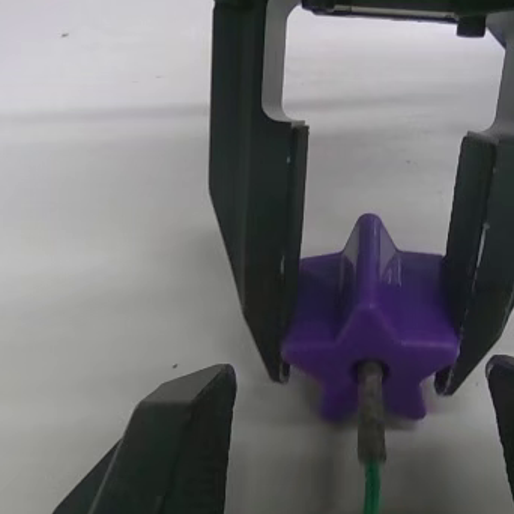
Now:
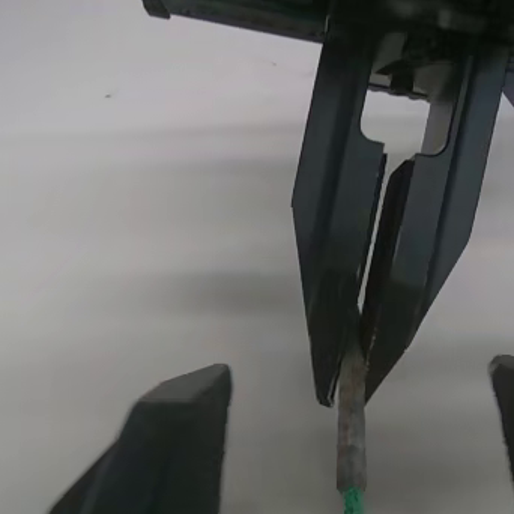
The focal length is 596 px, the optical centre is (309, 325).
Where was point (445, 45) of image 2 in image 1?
moved
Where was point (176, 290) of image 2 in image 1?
[141, 237]
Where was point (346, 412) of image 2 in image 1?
moved
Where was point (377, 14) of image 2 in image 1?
moved
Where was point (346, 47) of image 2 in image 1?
moved
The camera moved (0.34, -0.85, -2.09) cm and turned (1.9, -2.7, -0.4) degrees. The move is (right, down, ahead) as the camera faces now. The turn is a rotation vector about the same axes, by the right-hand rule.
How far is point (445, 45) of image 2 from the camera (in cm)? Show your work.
Match in image 1: it moved, so can't triangulate
Depth by eye: about 11.2 cm
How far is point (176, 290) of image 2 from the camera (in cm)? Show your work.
Match in image 1: (141, 237)
Lens distortion: small
Without the rotation = (141, 237) rotated by (-1.9, 2.7, 0.4) degrees = (172, 257)
Disparity in y = 257 - 290 = -33 px
Pixels from centre = 257 - 325 = -68 px
Depth = (focal length * move down - pixels from centre * move ahead) / disparity = (596 * (-0.85) - (-68) * (-2.09)) / (-33) = (-506.6 - 142.12) / (-33) = -648.72 / (-33) = 19.7 cm
